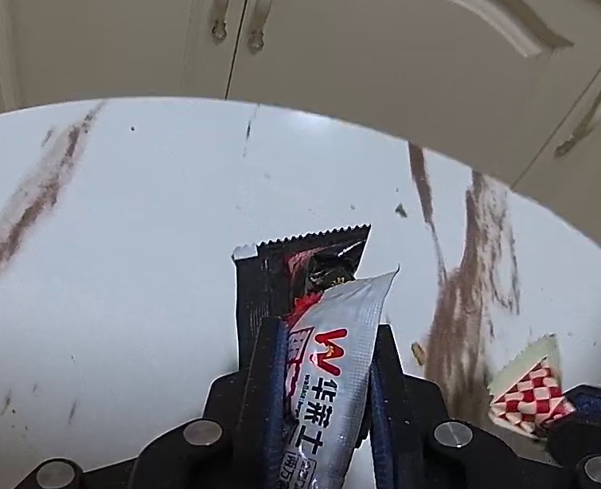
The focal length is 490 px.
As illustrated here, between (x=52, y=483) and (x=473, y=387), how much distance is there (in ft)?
0.48

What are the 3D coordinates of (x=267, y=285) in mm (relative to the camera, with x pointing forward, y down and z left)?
(144, 12, 9)

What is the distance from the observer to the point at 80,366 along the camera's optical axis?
0.14 metres

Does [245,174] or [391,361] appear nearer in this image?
[391,361]

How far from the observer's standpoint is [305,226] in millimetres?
197

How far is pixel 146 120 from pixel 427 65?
44.1 centimetres

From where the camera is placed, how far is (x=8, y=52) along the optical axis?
0.60 metres

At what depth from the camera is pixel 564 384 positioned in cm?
18.0

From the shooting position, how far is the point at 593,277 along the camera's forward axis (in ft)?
0.73

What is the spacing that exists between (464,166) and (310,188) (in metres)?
0.09

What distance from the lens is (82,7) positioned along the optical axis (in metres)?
0.54

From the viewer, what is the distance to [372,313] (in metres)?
0.12

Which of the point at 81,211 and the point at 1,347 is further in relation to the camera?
the point at 81,211

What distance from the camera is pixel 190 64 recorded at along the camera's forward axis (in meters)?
0.60

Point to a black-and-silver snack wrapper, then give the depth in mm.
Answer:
(337, 373), 112 mm

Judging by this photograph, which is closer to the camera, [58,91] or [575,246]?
[575,246]

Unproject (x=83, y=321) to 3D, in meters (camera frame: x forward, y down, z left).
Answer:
(0.152, 0.026, 0.071)

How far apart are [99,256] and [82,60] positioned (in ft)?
1.82
